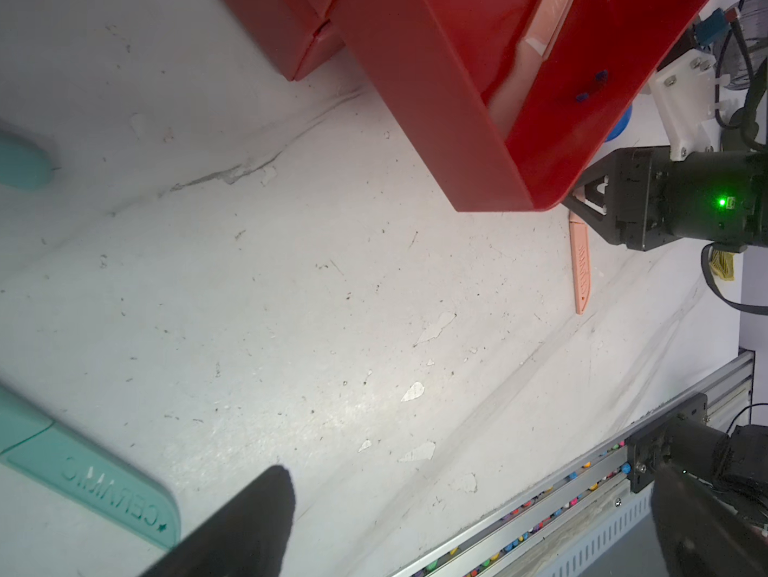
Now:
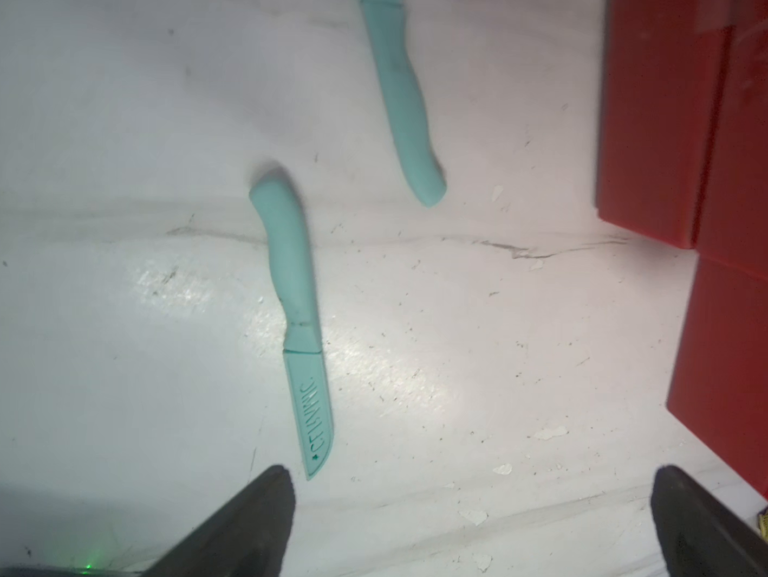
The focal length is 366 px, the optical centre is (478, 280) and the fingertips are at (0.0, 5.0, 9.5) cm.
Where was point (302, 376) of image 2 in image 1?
[54, 464]
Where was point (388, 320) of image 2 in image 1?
[126, 339]
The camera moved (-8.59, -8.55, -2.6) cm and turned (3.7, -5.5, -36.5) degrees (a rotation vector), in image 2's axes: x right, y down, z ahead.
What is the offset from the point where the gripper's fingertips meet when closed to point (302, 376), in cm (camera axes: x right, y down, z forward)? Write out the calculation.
In image 1: (54, 464)
Lens distortion: small
With the camera's turn undone = (54, 464) rotated by (-3.7, 5.5, 36.5) degrees = (95, 217)
Shift in x = 95 - 302 = -207 px
Pixels from centre = 95 - 478 = -383 px
Depth = (focal length * move right - pixels from centre * move ahead) / shift = (366 * (-8.59) - (-383) * (-2.6)) / (-207) = (-3143.94 - 995.8) / (-207) = -4139.74 / (-207) = 20.0 cm
Right of the camera ~ -9.6 cm
Down from the camera ~ 4.9 cm
Offset = (right, down, depth) - fingertips = (-9.6, 4.9, 20.0) - (0.0, 5.0, 9.5) = (-9.6, -0.1, 10.5) cm
Between the fingers? no
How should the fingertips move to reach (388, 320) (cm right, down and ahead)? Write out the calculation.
In image 1: (126, 339)
Lens distortion: small
With the camera's turn undone = (126, 339) rotated by (-3.7, 5.5, 36.5) degrees = (212, 163)
Shift in x = 212 - 388 = -176 px
Pixels from centre = 212 - 478 = -266 px
Depth = (focal length * move right - pixels from centre * move ahead) / shift = (366 * (-8.59) - (-266) * (-2.6)) / (-176) = (-3143.94 - 691.6) / (-176) = -3835.54 / (-176) = 21.8 cm
Right of the camera = (x - centre x) * depth / focal length = (388 - 478) * 21.8 / 366 = -5.4 cm
Down from the camera = (y - centre y) * depth / focal length = (320 - 280) * 21.8 / 366 = 2.4 cm
Offset = (right, down, depth) - fingertips = (-5.4, 2.4, 21.8) - (0.0, 5.0, 9.5) = (-5.4, -2.6, 12.3) cm
Between the fingers? no
